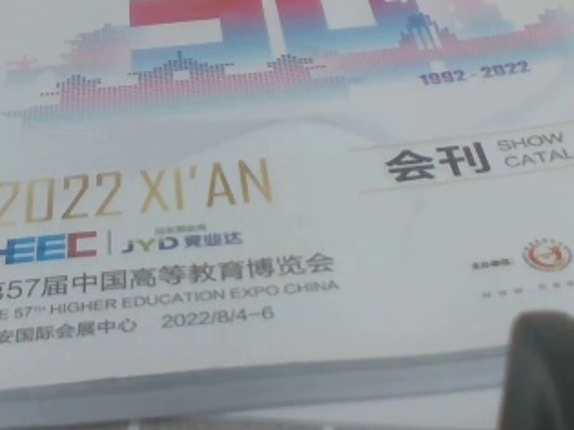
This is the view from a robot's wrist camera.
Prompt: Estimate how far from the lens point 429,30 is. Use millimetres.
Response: Its depth is about 367 mm.

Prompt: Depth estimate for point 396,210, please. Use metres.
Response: It's 0.304 m away.

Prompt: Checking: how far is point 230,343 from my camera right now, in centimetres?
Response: Close to 27.1 cm.

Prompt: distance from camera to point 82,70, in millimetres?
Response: That's 358 mm.

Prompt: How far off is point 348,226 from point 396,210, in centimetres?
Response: Estimated: 1.4 cm.

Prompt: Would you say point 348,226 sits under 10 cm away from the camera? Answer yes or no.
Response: No

